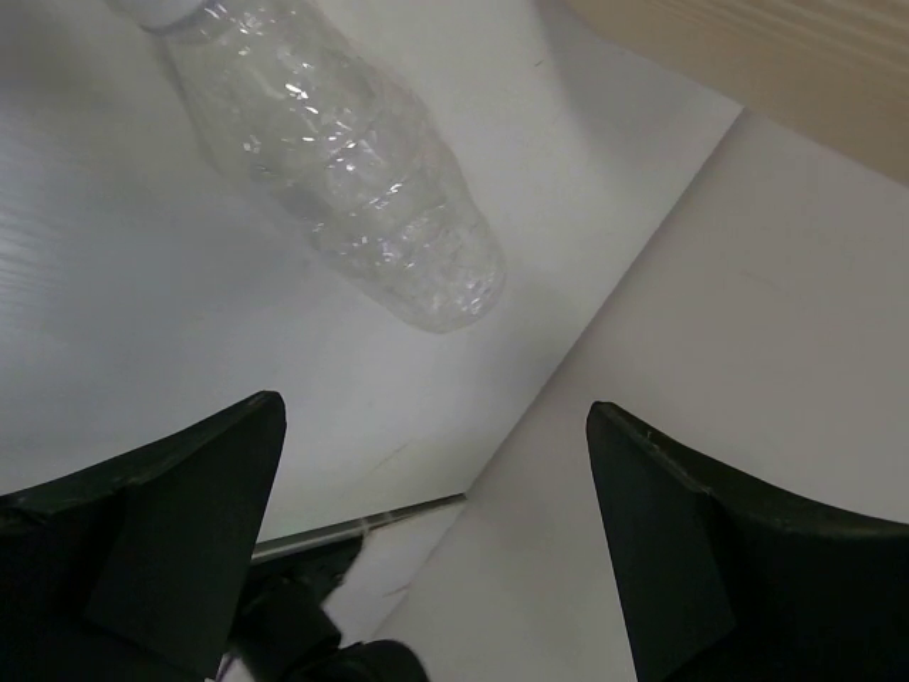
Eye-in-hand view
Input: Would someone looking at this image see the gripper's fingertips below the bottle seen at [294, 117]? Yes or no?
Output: Yes.
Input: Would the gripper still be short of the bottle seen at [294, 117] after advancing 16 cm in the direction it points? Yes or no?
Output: No.
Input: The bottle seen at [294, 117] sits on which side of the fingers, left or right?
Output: left
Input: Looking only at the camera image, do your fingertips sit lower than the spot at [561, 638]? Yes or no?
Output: No.
